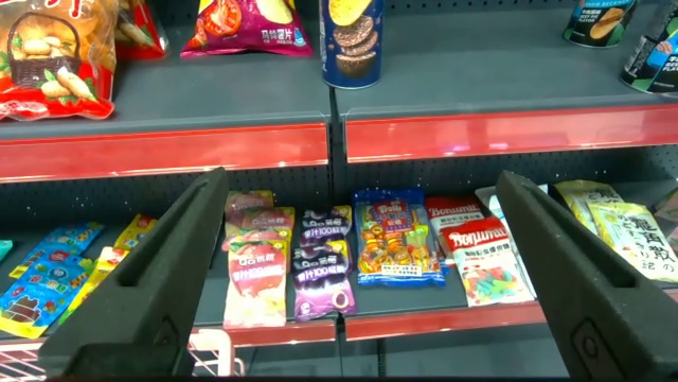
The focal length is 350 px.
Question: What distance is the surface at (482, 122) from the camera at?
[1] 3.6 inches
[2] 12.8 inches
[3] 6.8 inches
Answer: [2]

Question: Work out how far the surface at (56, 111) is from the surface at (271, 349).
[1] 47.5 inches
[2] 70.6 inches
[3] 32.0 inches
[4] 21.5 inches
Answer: [3]

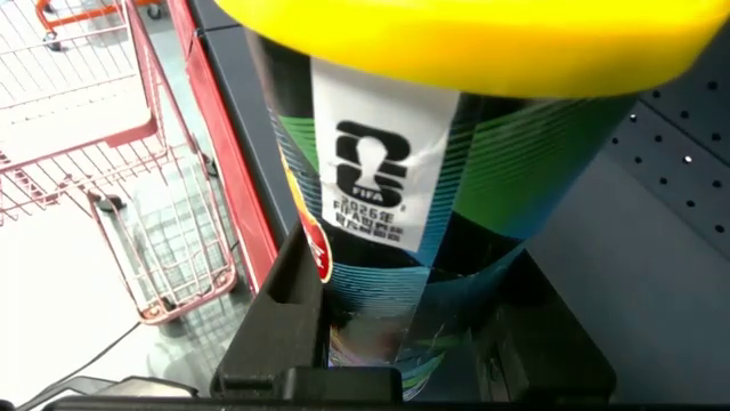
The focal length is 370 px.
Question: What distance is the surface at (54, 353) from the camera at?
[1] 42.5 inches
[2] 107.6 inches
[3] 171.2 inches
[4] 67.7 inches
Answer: [1]

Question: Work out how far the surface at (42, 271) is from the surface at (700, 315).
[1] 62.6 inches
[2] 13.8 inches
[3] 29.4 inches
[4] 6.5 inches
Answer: [1]

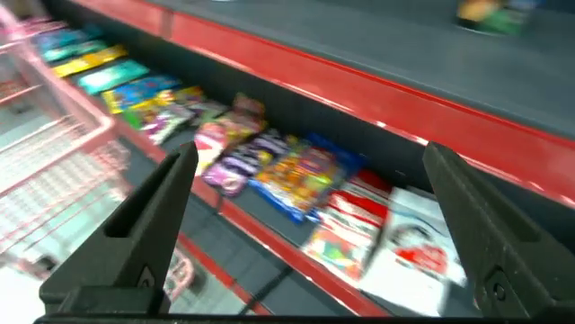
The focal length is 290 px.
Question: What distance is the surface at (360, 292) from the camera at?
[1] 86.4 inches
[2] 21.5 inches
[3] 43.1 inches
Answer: [2]

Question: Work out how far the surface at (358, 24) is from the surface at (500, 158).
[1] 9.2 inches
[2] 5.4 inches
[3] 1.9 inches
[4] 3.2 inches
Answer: [1]

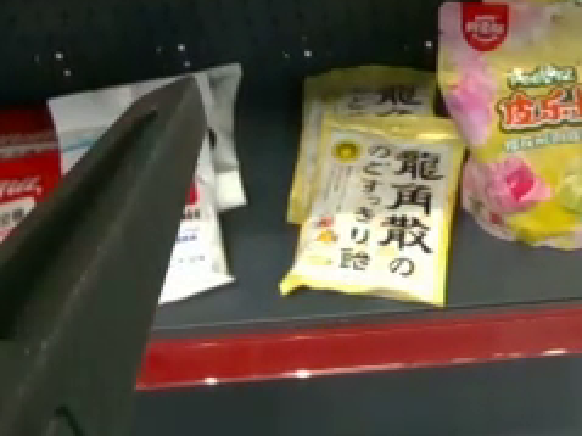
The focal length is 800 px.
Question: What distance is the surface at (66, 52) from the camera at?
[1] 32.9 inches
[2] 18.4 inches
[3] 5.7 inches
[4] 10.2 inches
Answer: [1]

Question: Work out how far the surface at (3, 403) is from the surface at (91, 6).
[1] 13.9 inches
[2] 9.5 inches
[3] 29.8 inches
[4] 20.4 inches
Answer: [3]

